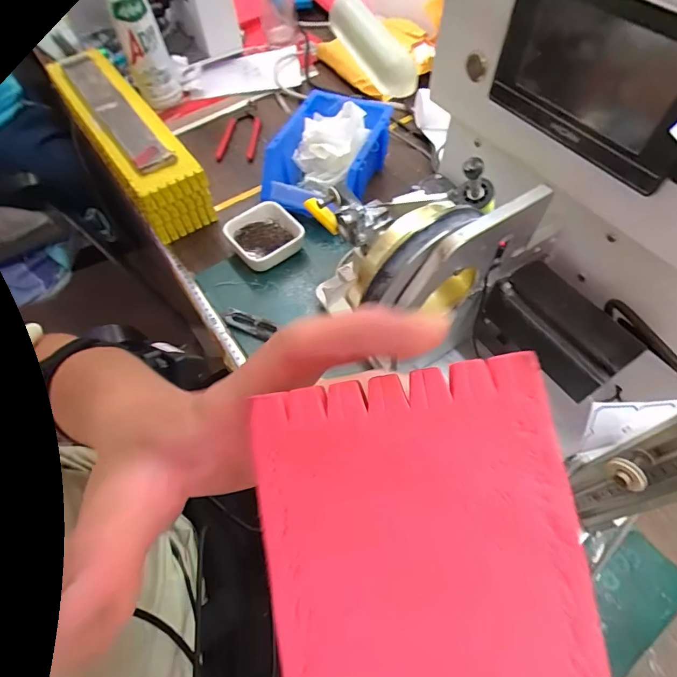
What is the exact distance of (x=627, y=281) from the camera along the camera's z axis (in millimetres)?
351

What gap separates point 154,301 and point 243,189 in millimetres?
478

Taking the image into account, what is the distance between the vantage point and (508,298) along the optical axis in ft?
1.176

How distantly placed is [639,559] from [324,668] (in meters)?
0.365

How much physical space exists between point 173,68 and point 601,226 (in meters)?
0.704

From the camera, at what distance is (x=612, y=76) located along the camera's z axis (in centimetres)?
24.7

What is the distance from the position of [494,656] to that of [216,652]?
1.264ft

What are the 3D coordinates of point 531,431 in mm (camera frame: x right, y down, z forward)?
(48, 23, 105)

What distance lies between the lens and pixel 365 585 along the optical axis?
0.110 meters

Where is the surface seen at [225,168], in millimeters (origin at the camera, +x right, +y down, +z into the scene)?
(-170, -254, 632)

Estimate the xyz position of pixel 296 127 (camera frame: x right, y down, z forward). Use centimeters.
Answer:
(-5.6, -28.2, 56.4)

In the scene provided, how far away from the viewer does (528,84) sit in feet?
0.936

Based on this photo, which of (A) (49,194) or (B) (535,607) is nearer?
(B) (535,607)

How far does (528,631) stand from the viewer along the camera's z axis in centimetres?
10.2

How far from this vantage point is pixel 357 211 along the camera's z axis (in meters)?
0.379

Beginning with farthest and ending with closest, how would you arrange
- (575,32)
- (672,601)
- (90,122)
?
(90,122) → (672,601) → (575,32)

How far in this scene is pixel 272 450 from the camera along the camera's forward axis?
11.9 cm

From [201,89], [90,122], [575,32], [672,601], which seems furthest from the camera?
[201,89]

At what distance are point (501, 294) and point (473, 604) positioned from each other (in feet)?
0.961

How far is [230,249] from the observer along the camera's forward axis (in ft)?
1.758

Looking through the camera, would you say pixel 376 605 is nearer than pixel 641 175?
Yes

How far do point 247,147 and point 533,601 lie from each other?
2.206ft

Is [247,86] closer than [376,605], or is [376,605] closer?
[376,605]
